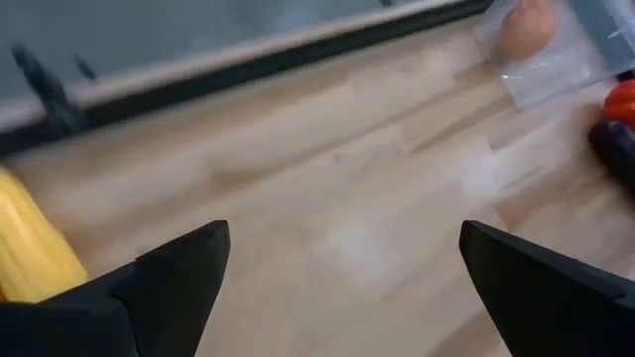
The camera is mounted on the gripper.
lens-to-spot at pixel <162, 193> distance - 28.1 centimeters
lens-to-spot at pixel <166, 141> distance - 29.3 centimeters
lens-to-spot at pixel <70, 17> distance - 29.2 centimeters
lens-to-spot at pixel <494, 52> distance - 43.6 centimeters
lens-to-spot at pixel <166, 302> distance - 7.1 centimeters
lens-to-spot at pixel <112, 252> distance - 25.9 centimeters
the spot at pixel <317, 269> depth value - 30.4 centimeters
